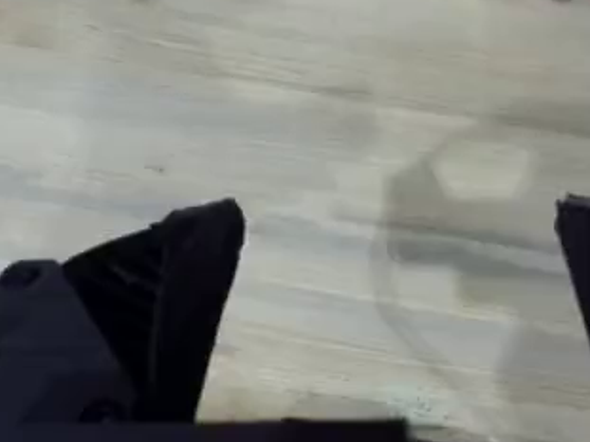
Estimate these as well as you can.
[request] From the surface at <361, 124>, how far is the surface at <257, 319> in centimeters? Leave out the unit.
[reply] 16.7
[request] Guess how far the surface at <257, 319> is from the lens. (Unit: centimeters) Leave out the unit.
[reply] 53.9
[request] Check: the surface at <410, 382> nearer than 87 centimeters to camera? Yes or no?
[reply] yes
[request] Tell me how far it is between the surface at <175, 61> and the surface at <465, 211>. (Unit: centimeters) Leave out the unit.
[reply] 24.3
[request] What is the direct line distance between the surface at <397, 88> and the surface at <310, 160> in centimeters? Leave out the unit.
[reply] 8.4
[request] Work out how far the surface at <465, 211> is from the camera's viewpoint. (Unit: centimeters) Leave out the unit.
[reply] 50.0
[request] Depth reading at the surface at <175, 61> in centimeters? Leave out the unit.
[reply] 52.8
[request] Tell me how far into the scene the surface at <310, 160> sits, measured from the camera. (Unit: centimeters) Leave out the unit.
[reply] 51.7
